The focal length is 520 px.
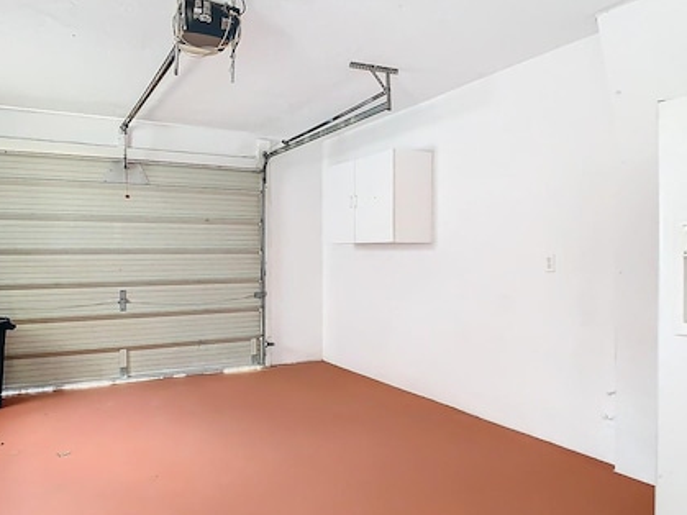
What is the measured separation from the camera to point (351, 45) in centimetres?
349

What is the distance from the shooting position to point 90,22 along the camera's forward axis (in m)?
3.11

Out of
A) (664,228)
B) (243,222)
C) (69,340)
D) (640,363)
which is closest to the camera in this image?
(664,228)

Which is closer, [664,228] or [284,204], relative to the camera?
[664,228]

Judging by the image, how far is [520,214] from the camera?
12.7 ft

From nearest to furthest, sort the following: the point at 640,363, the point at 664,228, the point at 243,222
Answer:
the point at 664,228, the point at 640,363, the point at 243,222

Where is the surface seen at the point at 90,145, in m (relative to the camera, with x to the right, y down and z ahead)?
(-2.61, -1.15, 5.38)

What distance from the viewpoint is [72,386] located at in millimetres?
5181

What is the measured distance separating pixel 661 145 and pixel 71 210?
202 inches

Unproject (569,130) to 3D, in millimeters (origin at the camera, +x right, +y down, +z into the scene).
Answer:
(1490, -833, 3513)

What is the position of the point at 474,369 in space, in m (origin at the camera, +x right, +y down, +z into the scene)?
(1.07, 0.92, 4.27)

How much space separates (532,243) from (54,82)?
13.0 ft

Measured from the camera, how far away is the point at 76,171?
5318mm

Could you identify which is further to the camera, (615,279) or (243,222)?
(243,222)

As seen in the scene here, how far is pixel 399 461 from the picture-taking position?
3.29 meters

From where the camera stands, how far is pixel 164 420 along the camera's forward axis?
4106 mm

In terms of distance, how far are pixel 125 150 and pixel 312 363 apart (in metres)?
3.24

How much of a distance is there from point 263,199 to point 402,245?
199 cm

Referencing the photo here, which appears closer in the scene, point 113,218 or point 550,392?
point 550,392

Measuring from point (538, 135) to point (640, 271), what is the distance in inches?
48.4

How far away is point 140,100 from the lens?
4647mm

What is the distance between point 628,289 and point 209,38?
2.69 metres

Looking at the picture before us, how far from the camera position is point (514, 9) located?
2979 mm
